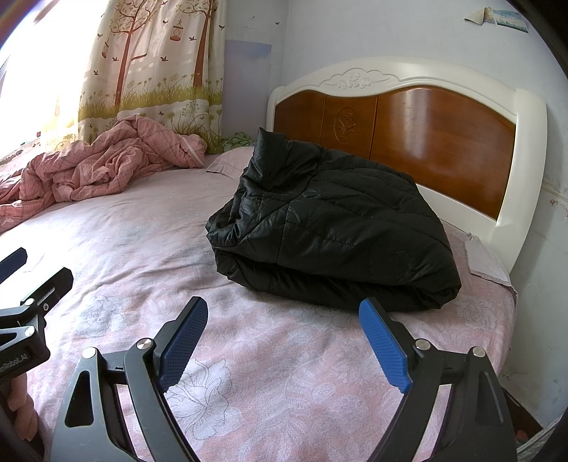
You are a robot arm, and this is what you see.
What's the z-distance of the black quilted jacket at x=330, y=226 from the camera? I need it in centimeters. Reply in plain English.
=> The z-distance from the camera to the black quilted jacket at x=330, y=226 is 18.1cm.
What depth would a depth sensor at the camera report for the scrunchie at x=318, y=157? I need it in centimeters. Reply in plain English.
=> I can't see the scrunchie here.
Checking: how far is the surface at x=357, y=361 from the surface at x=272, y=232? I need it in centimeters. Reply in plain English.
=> The distance from the surface at x=357, y=361 to the surface at x=272, y=232 is 12.7cm.
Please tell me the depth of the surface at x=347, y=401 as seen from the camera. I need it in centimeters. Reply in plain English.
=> The surface at x=347, y=401 appears at a camera distance of 11.8cm.
